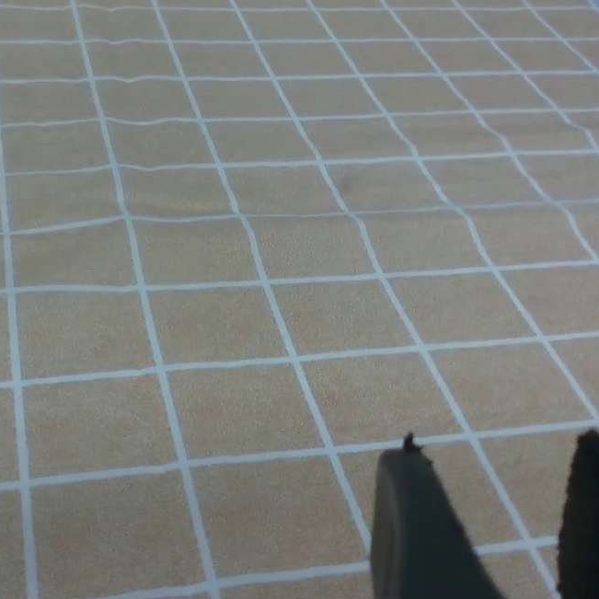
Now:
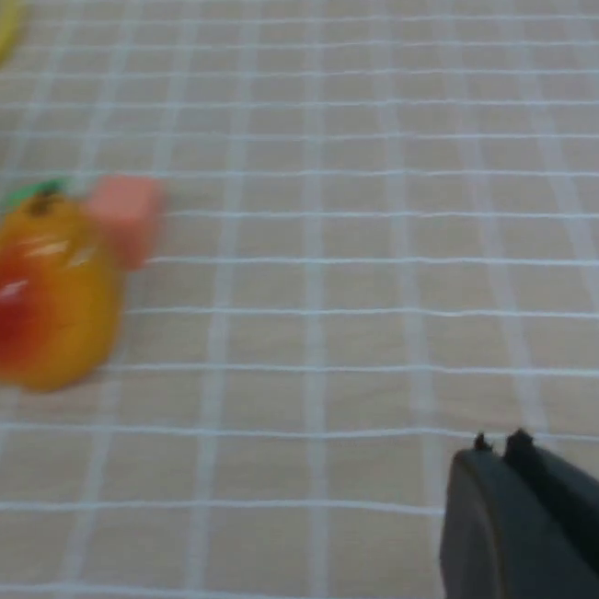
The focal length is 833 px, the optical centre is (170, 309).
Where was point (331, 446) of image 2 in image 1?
[23, 240]
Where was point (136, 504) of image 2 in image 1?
out of view
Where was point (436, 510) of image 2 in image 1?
[144, 287]
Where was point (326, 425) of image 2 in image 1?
[15, 222]
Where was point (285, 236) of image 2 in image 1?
out of view
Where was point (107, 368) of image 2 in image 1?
out of view
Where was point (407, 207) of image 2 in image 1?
[91, 36]
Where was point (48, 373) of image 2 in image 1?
out of view
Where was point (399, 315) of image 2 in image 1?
[90, 124]
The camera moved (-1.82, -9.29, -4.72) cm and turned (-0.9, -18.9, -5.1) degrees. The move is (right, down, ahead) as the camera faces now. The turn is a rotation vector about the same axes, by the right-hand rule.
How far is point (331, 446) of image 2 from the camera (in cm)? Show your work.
Same point in image 1: (23, 240)
Lens distortion: small
With the camera's turn undone = (23, 240) rotated by (0.9, 18.9, 5.1) degrees = (307, 226)
Parallax in y = 226 - 446 = -220 px
Pixels from centre = 226 - 309 = -83 px
Depth = (focal length * move down - pixels from centre * move ahead) / parallax = (833 * (-9.29) - (-83) * (-4.72)) / (-220) = (-7738.57 - 391.76) / (-220) = -8130.33 / (-220) = 37.0 cm
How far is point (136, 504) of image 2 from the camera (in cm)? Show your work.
Same point in image 1: out of view, so can't triangulate
Estimated depth: about 35.6 cm
